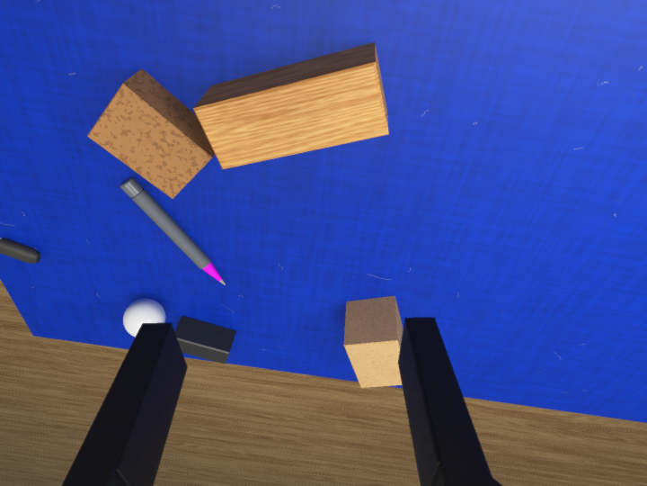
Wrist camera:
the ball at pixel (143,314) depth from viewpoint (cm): 40.0
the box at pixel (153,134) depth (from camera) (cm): 27.0
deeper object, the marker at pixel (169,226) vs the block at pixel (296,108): marker
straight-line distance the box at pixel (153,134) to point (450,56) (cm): 19.6
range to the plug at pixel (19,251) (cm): 38.4
